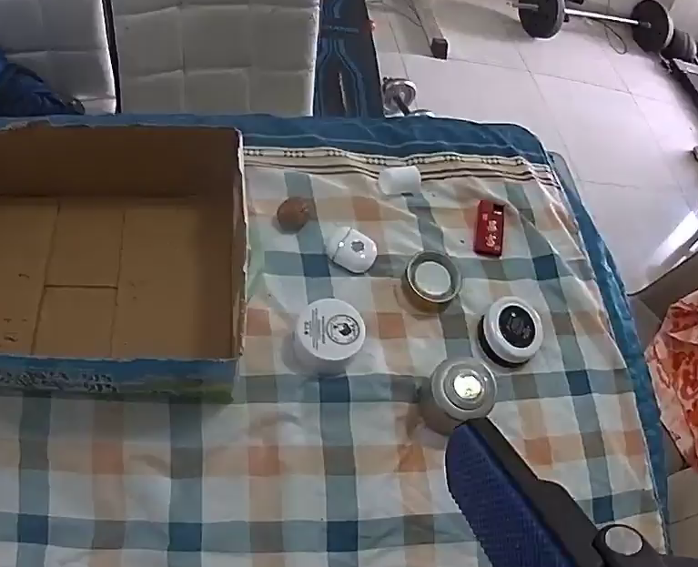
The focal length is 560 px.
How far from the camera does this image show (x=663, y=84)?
8.139 ft

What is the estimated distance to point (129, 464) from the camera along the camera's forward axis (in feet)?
1.518

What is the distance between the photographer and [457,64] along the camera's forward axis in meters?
2.104

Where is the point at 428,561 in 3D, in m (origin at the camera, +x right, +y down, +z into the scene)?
(0.087, 0.259, 0.481)

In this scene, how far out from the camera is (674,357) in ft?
3.413

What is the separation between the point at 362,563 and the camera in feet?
1.540

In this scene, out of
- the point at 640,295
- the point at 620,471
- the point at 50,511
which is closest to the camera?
the point at 50,511

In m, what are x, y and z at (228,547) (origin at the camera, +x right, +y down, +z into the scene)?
(-0.095, 0.235, 0.449)

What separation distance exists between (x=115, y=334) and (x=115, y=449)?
0.120 metres

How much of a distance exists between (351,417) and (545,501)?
458 millimetres

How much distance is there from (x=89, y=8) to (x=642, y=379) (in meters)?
1.123

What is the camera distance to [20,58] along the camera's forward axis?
96.7 cm

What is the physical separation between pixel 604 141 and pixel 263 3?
168.3 centimetres

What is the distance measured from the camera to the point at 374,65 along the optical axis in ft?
5.716

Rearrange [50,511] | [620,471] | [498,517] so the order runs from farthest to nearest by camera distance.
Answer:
[620,471], [50,511], [498,517]

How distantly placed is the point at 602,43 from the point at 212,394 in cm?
284.1

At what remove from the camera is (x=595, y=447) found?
569 millimetres

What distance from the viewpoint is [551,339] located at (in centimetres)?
63.0

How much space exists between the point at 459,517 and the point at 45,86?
111.8cm

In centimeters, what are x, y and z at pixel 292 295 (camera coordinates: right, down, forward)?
(-6.0, 1.3, 59.2)

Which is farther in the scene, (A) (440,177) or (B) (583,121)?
(B) (583,121)

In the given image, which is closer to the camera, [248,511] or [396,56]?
[248,511]

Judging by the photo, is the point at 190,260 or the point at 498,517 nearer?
the point at 498,517
